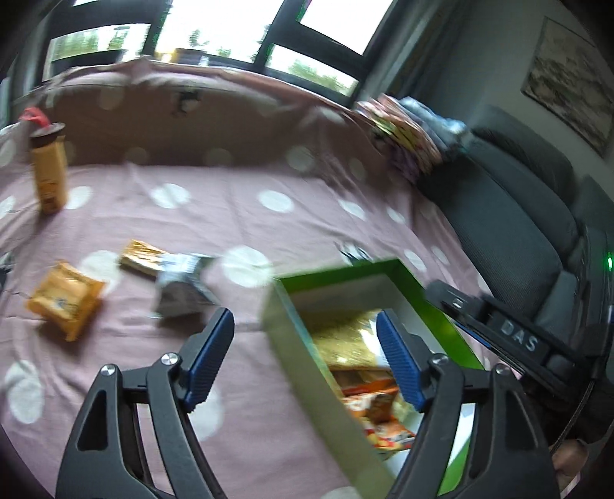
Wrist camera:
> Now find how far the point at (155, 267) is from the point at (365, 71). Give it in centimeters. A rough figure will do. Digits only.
153
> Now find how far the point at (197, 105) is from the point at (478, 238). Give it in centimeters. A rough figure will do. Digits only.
89
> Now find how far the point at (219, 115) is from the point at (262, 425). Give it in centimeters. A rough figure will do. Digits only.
57
